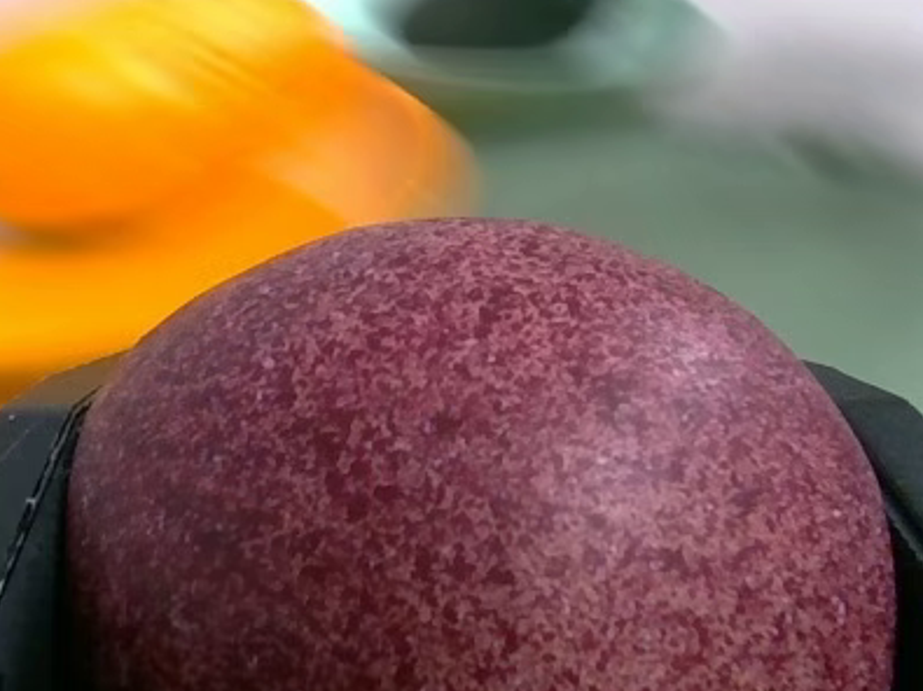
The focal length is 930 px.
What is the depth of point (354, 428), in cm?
6.1
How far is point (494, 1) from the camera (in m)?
0.35
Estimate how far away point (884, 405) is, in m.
0.08
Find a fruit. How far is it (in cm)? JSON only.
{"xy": [480, 547], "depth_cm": 5.7}
